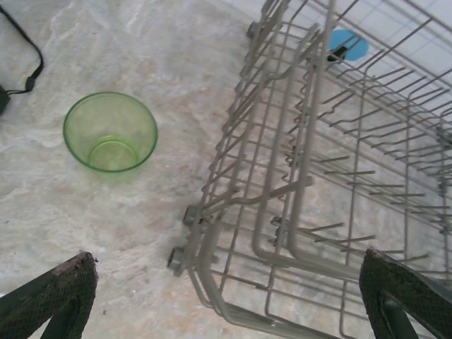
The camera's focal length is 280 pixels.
Find the displacement vector from the gripper fingertips to the translucent green faceted tumbler, in inches, with components along the camera axes, x right, y up, z backward. -> (-5.8, 3.4, -9.8)
